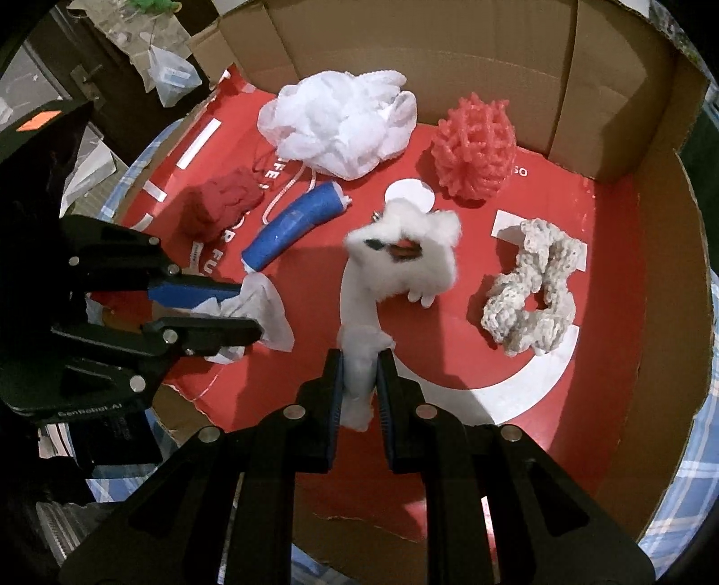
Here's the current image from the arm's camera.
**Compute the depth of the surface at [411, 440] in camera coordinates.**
About 70mm

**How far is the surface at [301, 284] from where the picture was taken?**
About 161mm

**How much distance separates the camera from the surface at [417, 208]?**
About 147mm

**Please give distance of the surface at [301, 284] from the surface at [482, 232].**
About 111mm

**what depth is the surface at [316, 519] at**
About 92mm

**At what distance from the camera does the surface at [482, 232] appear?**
About 149mm

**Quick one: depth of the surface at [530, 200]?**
About 148mm

